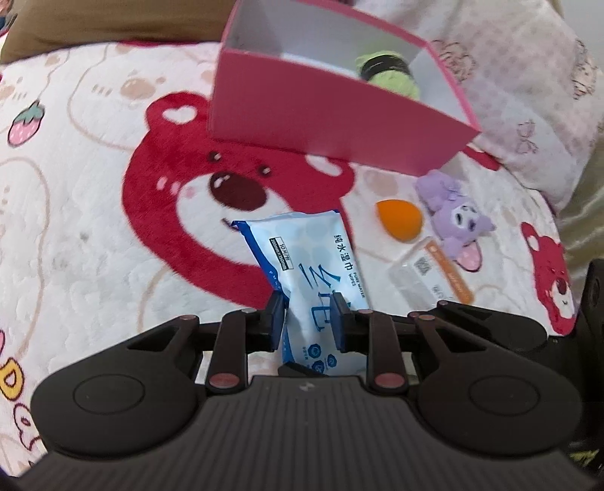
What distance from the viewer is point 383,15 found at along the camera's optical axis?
0.33 m

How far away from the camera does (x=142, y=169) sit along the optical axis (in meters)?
0.23

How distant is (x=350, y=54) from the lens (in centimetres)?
36.8

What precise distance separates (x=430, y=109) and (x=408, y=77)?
0.409 feet

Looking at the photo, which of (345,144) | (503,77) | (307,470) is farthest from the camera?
(503,77)

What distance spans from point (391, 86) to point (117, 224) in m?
0.35

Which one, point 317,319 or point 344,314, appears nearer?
point 344,314

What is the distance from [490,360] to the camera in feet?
0.19

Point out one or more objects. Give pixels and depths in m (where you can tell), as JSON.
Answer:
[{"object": "pale printed pillow", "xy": [529, 94]}, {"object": "purple plush", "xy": [457, 216], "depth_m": 0.296}, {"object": "orange sponge", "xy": [399, 218], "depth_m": 0.273}, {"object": "open pink box", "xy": [321, 112], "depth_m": 0.241}, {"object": "blue-and-white wipes pack", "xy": [313, 256], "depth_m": 0.162}, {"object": "bear-print blanket", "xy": [94, 226], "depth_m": 0.187}]

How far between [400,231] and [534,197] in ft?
1.44

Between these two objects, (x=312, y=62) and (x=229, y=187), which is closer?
(x=229, y=187)

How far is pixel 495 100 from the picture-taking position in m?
0.38

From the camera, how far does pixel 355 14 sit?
0.30 metres

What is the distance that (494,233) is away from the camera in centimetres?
35.1

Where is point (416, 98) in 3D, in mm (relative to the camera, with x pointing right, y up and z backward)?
(149, 180, -326)

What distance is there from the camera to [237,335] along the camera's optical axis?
3.28 inches

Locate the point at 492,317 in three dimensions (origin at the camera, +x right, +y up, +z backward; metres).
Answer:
(0.125, -0.056, -0.152)

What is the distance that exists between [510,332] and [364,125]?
221 mm
